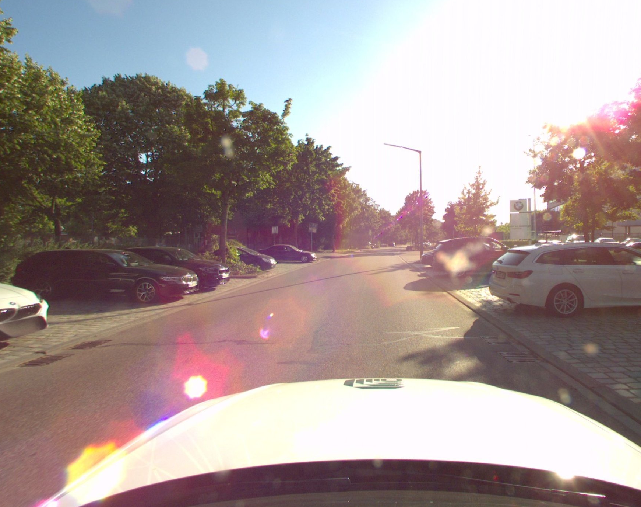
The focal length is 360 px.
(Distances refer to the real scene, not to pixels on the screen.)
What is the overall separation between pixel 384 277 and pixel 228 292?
247 inches

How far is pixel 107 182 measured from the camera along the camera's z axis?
22.0 m

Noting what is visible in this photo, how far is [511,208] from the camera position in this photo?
36.4 m

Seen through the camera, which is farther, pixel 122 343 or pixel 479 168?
pixel 479 168

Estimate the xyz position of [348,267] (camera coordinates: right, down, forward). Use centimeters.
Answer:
(188, 82, 2213)

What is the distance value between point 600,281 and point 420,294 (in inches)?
183

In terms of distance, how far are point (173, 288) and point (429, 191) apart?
184 ft

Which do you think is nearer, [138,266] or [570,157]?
[138,266]

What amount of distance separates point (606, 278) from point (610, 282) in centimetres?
11

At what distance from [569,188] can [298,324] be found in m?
16.2

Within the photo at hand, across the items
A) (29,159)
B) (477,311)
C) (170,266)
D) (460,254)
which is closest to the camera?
(477,311)

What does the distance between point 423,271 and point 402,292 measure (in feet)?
24.7

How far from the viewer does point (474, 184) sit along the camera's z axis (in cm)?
3769

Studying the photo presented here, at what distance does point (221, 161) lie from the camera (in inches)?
624

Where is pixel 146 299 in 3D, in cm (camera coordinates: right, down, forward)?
(-482, 128, 1096)

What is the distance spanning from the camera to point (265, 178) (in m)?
20.1

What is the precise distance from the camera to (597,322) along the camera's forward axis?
5.82 metres

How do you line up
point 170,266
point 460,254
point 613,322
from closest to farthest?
point 613,322
point 170,266
point 460,254

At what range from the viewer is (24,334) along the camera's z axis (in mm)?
6543

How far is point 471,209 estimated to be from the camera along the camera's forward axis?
36954mm

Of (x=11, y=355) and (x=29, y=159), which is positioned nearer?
(x=11, y=355)

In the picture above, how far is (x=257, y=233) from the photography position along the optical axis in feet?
244

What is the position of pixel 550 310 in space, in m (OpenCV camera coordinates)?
(4.59, 1.12, 6.58)
